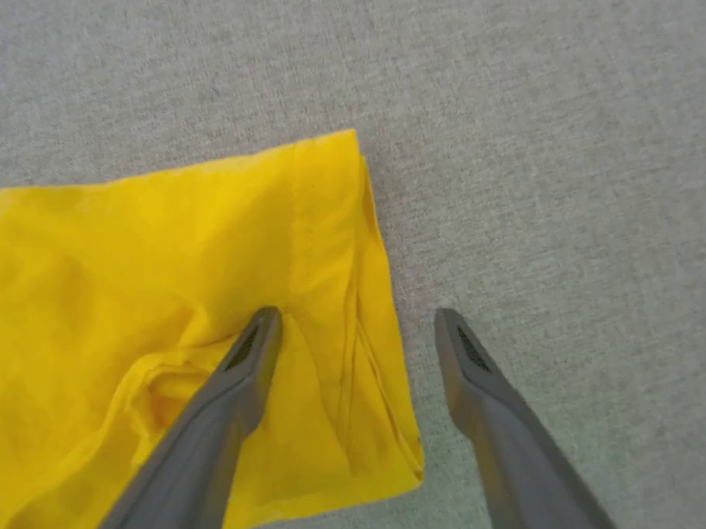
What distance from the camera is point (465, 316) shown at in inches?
4.25

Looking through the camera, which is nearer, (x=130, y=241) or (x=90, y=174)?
(x=130, y=241)

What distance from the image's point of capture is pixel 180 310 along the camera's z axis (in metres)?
0.10

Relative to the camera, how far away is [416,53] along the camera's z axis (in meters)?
0.12

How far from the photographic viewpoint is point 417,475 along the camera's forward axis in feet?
0.34

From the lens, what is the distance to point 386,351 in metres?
0.10

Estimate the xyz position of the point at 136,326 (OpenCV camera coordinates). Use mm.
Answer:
(-57, 16, 102)

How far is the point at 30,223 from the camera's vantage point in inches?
4.01

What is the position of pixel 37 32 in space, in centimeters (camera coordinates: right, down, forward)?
(-11.2, -8.2, 13.3)

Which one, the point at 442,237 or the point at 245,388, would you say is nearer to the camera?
the point at 245,388

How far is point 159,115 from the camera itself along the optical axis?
0.400 ft

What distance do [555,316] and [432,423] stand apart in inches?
1.80

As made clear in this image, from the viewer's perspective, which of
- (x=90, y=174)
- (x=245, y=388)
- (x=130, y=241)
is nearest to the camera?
(x=245, y=388)

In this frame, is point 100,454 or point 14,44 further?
point 14,44

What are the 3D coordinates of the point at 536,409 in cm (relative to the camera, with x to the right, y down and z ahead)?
(5.1, 4.1, 10.6)

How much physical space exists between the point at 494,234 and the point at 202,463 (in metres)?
0.09

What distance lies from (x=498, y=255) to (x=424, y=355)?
0.04 meters

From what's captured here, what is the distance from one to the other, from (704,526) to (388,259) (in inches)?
4.71

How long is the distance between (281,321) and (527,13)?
0.12m

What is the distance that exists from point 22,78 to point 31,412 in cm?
11.0

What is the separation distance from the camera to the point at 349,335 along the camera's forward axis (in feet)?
0.33

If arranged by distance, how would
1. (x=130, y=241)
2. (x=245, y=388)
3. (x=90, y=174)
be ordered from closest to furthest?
(x=245, y=388) < (x=130, y=241) < (x=90, y=174)

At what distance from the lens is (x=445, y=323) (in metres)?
0.10
